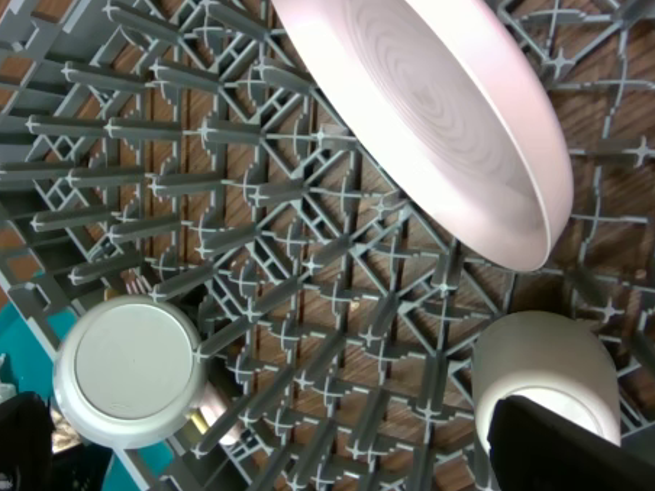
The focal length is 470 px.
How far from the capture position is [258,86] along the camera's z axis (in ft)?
1.134

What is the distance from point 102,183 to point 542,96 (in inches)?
12.66

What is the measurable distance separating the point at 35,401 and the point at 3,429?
0.011 metres

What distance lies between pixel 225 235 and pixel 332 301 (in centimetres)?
9.6

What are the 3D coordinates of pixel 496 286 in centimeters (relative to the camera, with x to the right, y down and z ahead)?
(11.2, 2.7, 33.2)

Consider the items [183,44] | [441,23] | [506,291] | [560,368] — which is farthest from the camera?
[183,44]

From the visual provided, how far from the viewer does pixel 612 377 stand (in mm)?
263

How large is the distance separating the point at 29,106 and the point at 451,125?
342mm

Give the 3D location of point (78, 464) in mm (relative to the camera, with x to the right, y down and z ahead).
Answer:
(-213, 188, 378)

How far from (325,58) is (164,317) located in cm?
21.1

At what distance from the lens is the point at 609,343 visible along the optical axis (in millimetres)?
316

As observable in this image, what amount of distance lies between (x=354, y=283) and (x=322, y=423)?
4.55 inches

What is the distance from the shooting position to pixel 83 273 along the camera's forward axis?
1.135 ft

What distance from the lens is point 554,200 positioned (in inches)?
6.27

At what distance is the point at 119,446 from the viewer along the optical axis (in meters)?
0.315

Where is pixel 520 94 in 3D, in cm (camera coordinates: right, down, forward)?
(5.4, -4.3, 14.0)

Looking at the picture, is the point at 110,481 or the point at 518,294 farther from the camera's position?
the point at 110,481

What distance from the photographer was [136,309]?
0.332 meters

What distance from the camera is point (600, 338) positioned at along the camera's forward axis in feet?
1.027

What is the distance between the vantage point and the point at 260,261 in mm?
372

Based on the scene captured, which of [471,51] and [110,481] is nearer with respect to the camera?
[471,51]

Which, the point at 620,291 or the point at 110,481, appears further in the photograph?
the point at 110,481

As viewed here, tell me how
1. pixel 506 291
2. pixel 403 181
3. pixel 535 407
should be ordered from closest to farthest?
pixel 535 407 < pixel 403 181 < pixel 506 291
